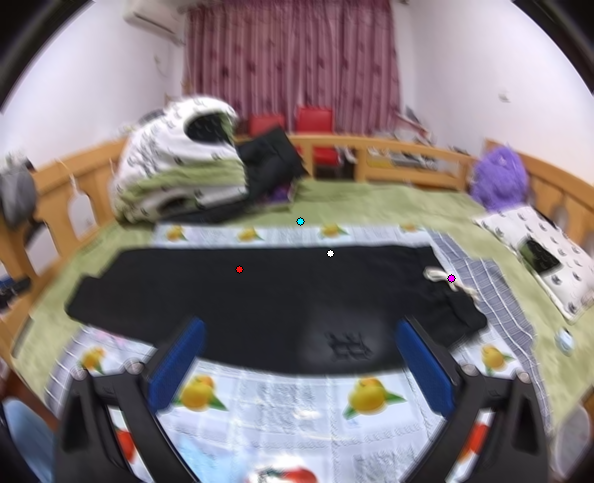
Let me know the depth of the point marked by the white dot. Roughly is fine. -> 22 inches
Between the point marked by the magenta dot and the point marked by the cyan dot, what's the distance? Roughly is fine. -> 20 inches
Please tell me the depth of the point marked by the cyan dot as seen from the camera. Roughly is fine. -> 30 inches
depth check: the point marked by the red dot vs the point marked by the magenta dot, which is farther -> The point marked by the red dot
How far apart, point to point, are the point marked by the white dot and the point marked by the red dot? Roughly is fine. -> 9 inches
